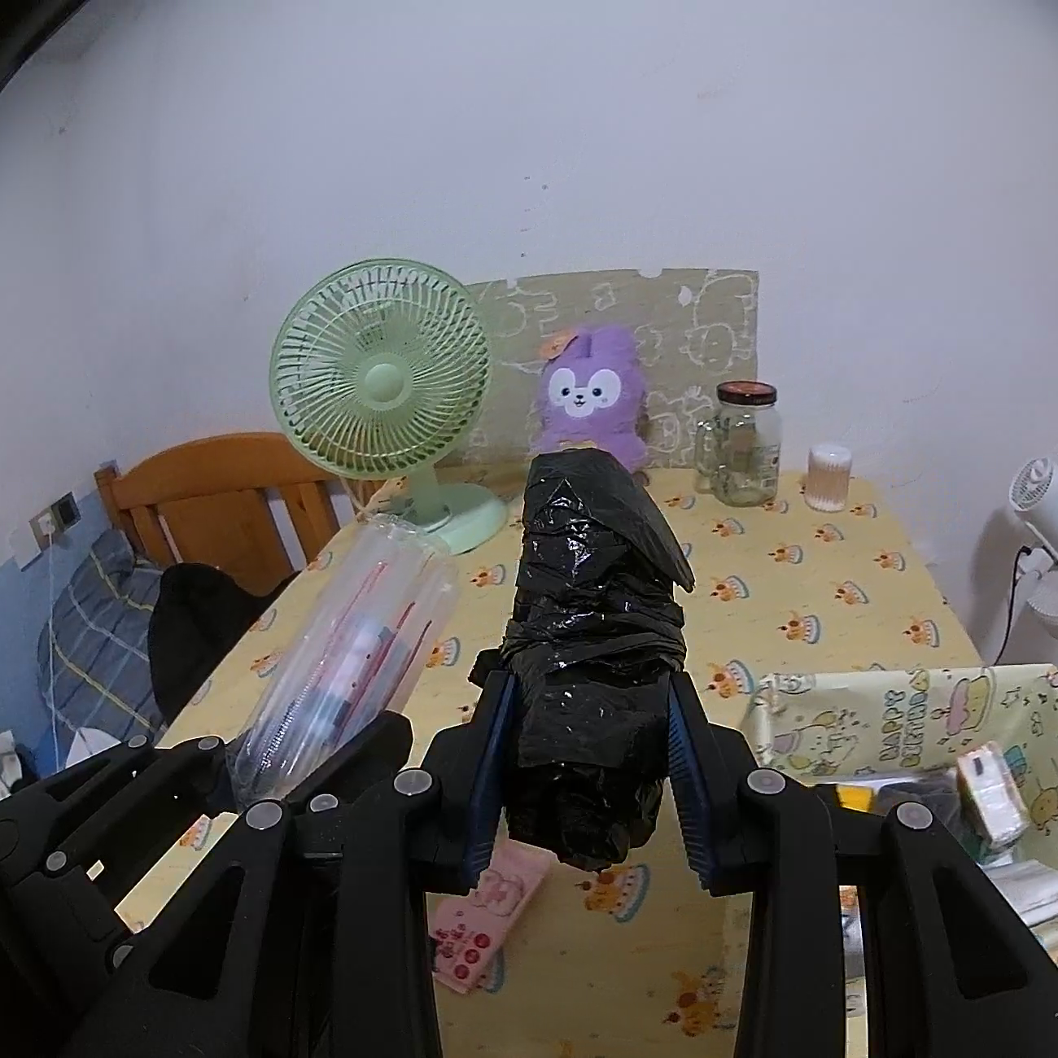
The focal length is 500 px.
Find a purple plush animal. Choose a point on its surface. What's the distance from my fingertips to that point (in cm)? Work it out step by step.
Where the fingertips would meet: at (593, 699), depth ≈ 12.9 cm
Purple plush animal: at (590, 387), depth ≈ 56.9 cm
Forward = object depth − fingertip depth = 56.9 − 12.9 = 44.0 cm
Right of the fingertips ≈ 0.1 cm
Down from the fingertips ≈ -24.2 cm
Straight-line distance = √(forward² + right² + down²) = √(44.0² + 0.1² + (-24.2)²) = 50.2 cm
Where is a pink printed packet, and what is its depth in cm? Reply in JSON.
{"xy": [468, 927], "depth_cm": 20.2}
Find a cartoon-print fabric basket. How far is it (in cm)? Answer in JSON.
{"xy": [852, 725], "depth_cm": 22.3}
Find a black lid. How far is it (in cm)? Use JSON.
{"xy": [757, 395], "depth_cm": 51.1}
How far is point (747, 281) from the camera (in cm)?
54.1
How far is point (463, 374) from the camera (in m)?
0.435
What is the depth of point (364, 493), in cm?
73.9
